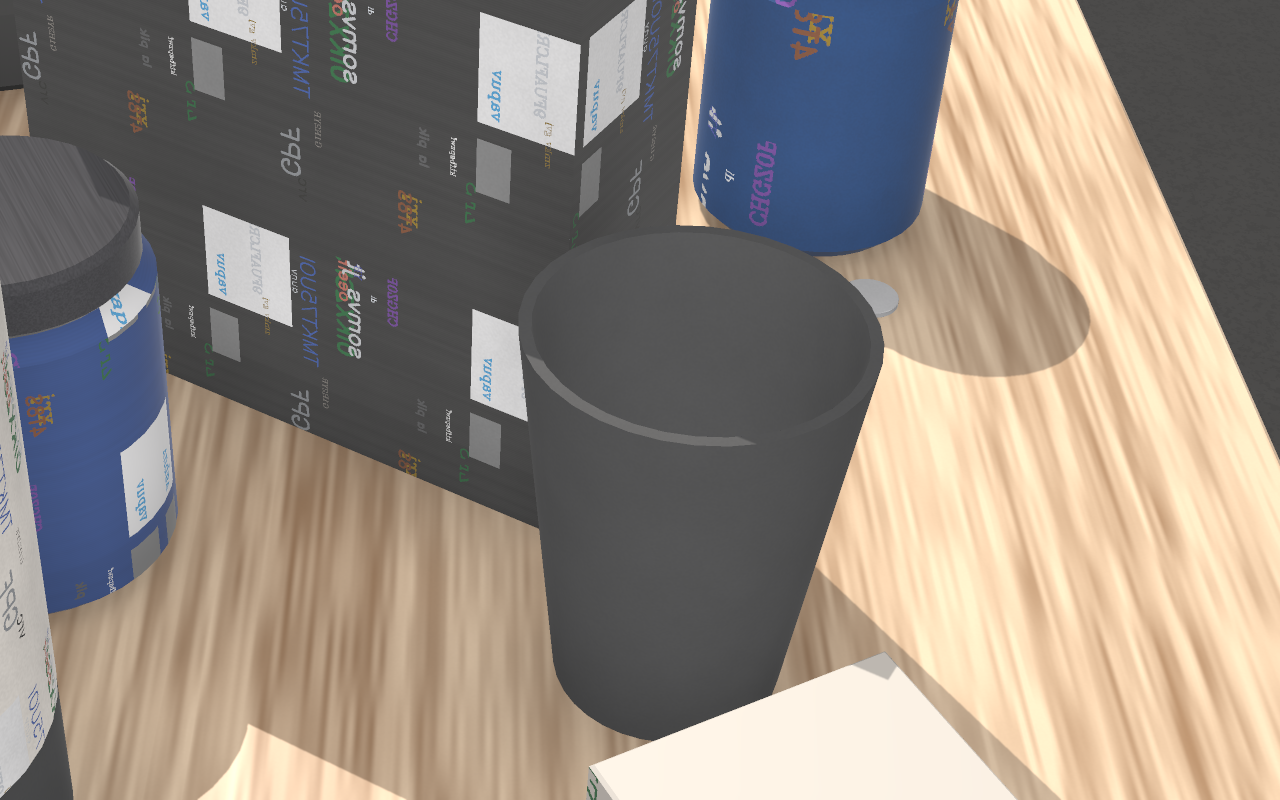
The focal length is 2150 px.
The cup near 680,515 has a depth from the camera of 46.7 centimeters.
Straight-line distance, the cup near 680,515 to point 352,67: 14.5 centimeters.
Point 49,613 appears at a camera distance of 54.2 centimeters.
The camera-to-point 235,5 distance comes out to 53.3 centimeters.
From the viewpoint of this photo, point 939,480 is 61.2 centimeters away.
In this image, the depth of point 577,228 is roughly 52.4 centimeters.
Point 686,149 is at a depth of 74.1 centimeters.
